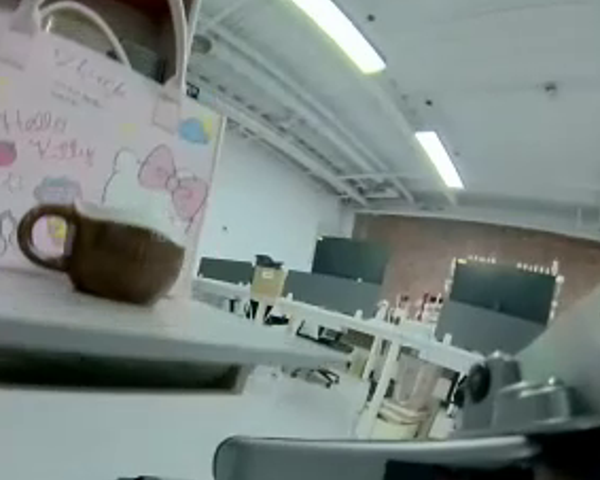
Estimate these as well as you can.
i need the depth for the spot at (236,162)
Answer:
Around 412 cm
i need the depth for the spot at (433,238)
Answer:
Around 531 cm
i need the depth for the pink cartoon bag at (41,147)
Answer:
Around 24 cm
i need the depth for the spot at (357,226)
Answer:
Around 605 cm
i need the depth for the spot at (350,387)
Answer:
Around 359 cm
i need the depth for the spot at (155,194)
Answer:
Around 35 cm
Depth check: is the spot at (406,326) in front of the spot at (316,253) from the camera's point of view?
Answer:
Yes
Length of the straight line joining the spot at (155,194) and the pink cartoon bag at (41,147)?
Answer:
Around 14 cm
